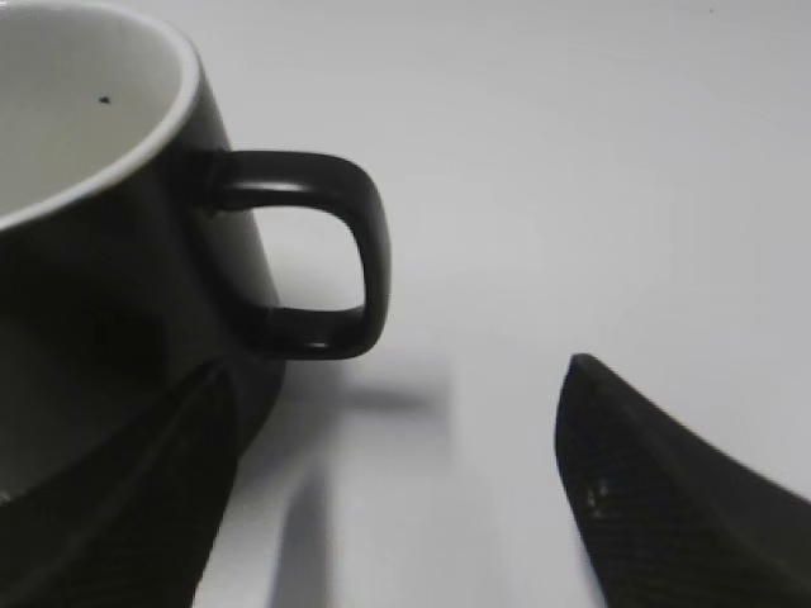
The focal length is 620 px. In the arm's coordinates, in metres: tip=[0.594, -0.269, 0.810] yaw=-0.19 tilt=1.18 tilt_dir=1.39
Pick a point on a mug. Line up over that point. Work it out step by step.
Mug: pixel (136, 281)
Spot straight below the gripper: (402, 490)
Gap right in the picture ≈ -0.043 m
Gap up in the picture ≈ 0.007 m
Picture right, in the arm's axes = (cos(yaw), sin(yaw)) = (cos(-0.19), sin(-0.19)) = (0.982, -0.189)
Picture up, in the arm's axes = (-sin(yaw), cos(yaw)) = (0.189, 0.982)
Move = gap right * picture right + gap up * picture up = -0.043 * (0.982, -0.189) + 0.007 * (0.189, 0.982) = (-0.041, 0.015) m
Target = tip + move = (0.594, -0.269) + (-0.041, 0.015) = (0.553, -0.254) m
Distance to move = sqrt((-0.041)^2 + 0.015^2) = 0.044 m
Lined up before moving (within 0.02 m)? 0.044 >= 0.02, so no
